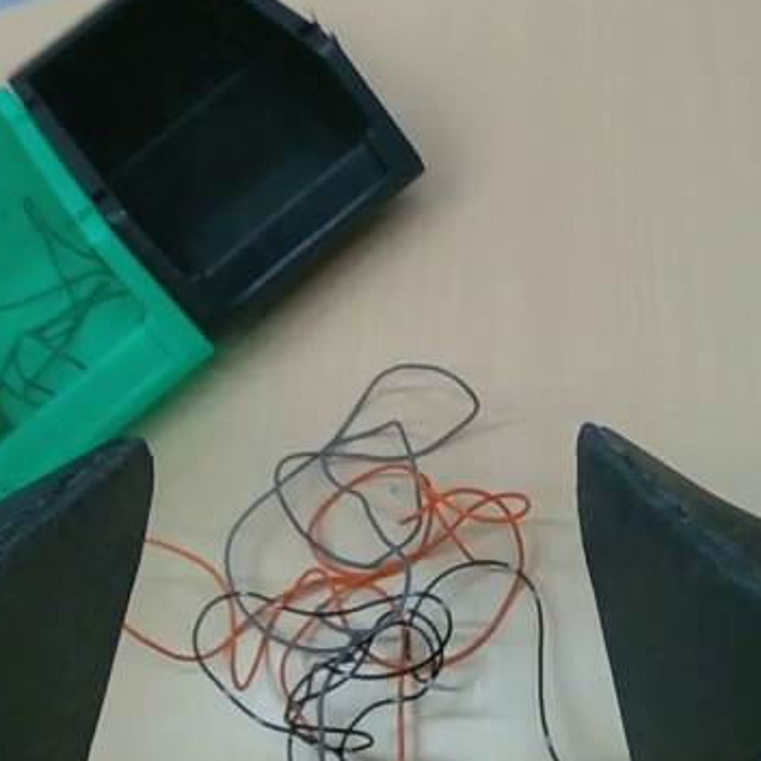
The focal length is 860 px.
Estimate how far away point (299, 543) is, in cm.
33.7
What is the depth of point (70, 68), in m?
0.43
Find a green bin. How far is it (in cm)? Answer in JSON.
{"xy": [14, 336], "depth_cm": 44.4}
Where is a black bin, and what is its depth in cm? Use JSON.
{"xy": [221, 128], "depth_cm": 46.8}
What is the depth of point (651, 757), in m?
0.11
